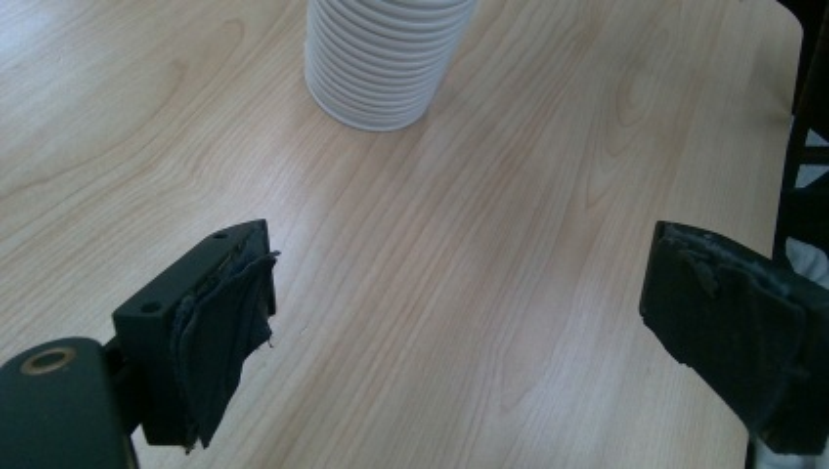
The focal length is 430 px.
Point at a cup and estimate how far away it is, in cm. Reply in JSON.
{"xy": [382, 43], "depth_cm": 17.5}
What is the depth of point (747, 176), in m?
0.299
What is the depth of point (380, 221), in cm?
20.9
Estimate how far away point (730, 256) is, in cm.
6.9
